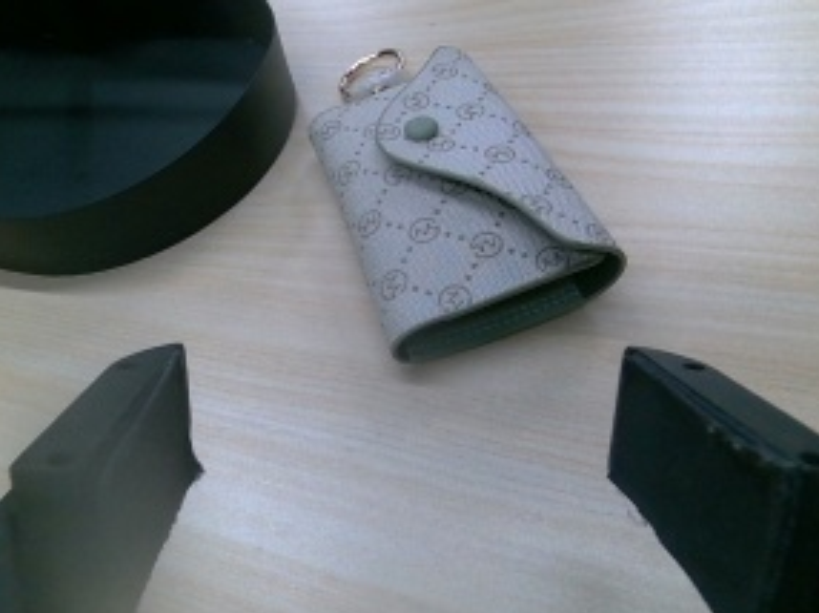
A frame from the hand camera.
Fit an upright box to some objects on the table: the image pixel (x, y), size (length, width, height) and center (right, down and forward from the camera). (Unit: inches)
gray patterned key pouch: [465, 230], [5.9, 2.5, 1.1], [0.0, -2.1, 8.3] in

